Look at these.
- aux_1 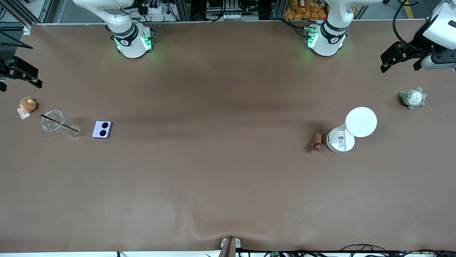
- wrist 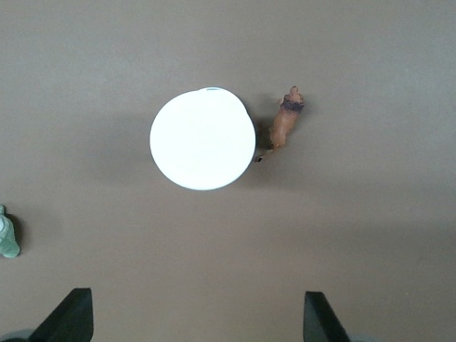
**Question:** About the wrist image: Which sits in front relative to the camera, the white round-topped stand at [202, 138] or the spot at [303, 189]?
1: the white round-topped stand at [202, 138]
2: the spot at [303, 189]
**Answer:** 1

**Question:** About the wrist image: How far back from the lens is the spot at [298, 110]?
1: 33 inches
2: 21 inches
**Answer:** 2

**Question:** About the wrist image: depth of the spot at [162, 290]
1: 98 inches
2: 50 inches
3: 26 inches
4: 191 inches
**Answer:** 3

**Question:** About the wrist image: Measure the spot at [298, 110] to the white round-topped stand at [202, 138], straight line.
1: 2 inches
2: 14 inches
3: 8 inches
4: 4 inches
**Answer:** 3

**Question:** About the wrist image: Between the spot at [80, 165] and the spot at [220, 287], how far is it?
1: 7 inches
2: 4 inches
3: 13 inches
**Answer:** 3

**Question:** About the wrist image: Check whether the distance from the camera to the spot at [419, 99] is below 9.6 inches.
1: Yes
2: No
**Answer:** 2

